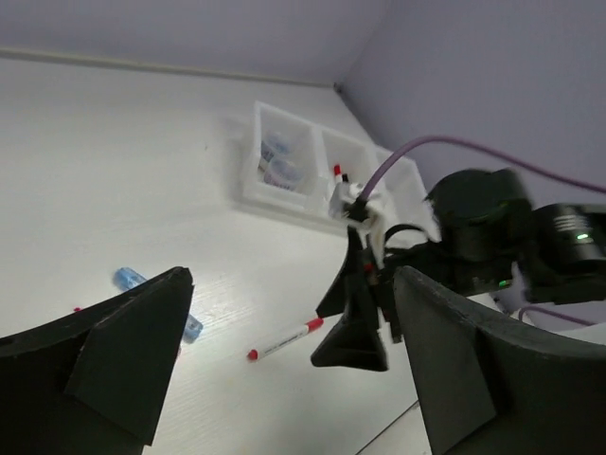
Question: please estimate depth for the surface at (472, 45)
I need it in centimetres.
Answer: 74.9 centimetres, roughly.

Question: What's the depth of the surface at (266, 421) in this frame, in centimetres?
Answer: Close to 41.5 centimetres.

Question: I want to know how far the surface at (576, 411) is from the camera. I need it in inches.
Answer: Somewhere near 2.1 inches.

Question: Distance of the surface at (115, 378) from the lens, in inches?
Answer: It's about 3.6 inches away.

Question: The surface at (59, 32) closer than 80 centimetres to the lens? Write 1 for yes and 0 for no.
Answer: 1

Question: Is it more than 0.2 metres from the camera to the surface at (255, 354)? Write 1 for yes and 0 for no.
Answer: 1

